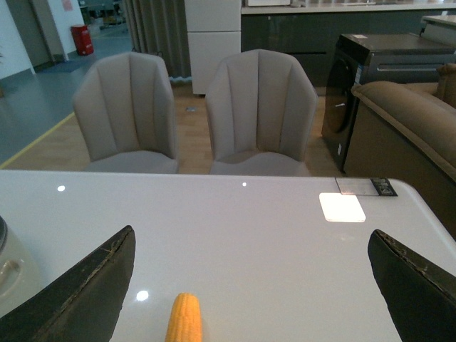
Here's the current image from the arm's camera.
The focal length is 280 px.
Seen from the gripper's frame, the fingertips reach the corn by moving 7 centimetres to the left, 29 centimetres down and 14 centimetres forward.
